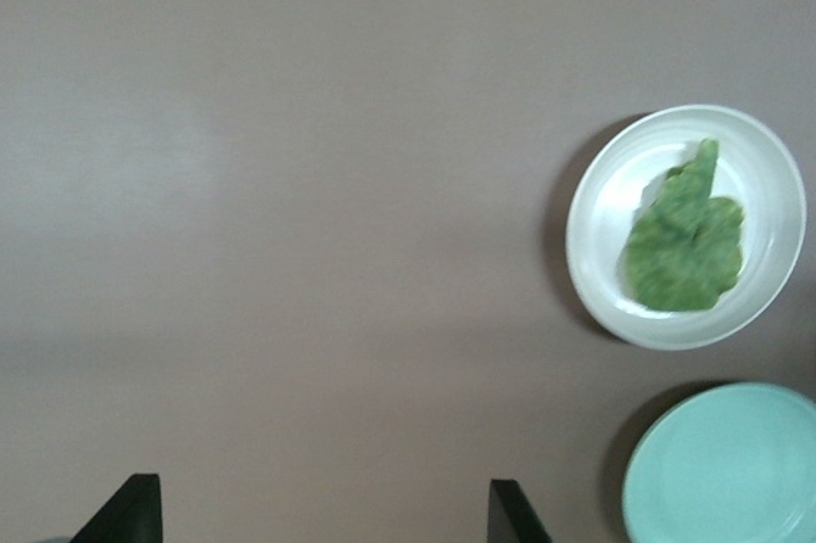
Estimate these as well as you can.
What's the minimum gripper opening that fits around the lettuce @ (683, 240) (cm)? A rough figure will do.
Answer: About 9 cm, judging by the image.
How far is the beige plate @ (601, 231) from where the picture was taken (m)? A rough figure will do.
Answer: The depth is 0.47 m.
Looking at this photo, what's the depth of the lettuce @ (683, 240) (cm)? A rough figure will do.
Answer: It's roughly 46 cm from the lens.
